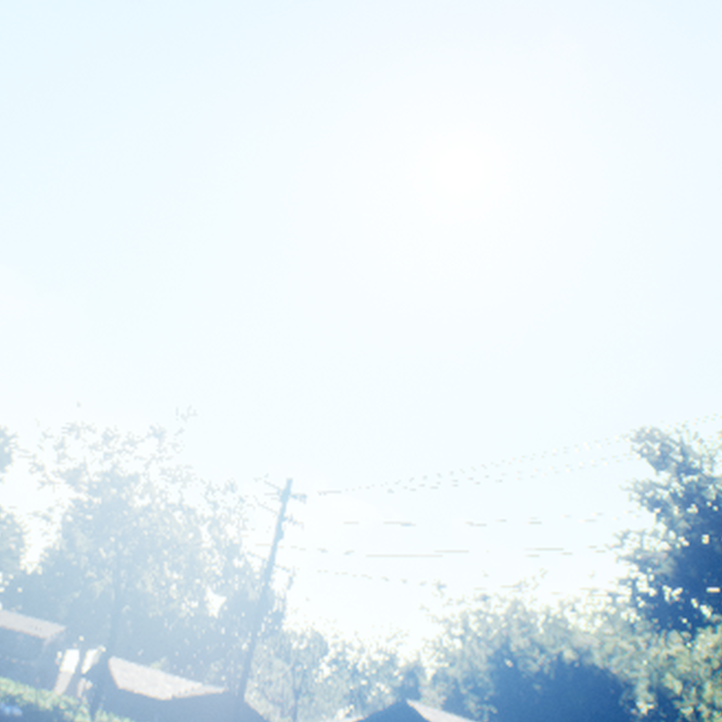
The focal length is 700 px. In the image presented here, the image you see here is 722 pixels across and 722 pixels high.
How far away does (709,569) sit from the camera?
52738 mm

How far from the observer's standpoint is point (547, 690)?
206ft

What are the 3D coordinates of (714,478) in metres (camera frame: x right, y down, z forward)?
(25.72, 8.88, 58.31)

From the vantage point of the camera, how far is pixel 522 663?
66115 millimetres

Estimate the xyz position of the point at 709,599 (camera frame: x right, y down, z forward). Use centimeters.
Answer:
(2409, 1709, 5532)

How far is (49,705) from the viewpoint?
45870 mm

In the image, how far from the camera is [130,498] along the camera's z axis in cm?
5086

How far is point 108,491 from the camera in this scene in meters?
54.4

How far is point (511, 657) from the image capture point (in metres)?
64.2

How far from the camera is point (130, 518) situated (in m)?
48.4

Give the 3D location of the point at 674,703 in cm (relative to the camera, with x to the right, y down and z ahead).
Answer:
(2823, 3201, 7181)

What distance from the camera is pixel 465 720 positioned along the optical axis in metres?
34.3
